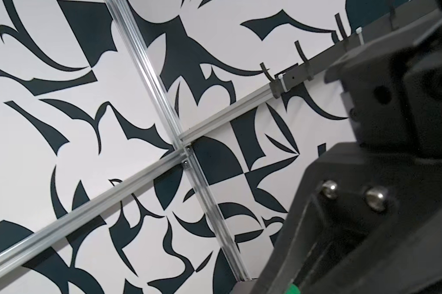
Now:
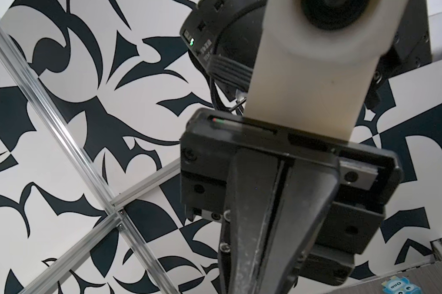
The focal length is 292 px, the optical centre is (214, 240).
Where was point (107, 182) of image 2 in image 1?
[178, 115]
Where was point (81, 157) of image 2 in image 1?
[157, 85]
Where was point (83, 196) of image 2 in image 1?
[153, 126]
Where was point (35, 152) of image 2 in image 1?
[114, 73]
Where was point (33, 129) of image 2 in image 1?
[115, 49]
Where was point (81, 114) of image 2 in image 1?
[162, 37]
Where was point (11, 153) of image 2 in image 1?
[92, 69]
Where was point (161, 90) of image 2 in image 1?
[247, 7]
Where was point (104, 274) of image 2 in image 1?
[164, 207]
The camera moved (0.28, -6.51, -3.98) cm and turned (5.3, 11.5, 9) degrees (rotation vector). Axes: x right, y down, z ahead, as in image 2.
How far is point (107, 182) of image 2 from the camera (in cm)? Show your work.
In image 1: (178, 115)
Lens distortion: small, but non-square pixels can throw off triangulation
Estimated depth: about 84.5 cm
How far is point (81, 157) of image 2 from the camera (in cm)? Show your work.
In image 1: (157, 85)
Lens distortion: small, but non-square pixels can throw off triangulation
Estimated depth: about 80.9 cm
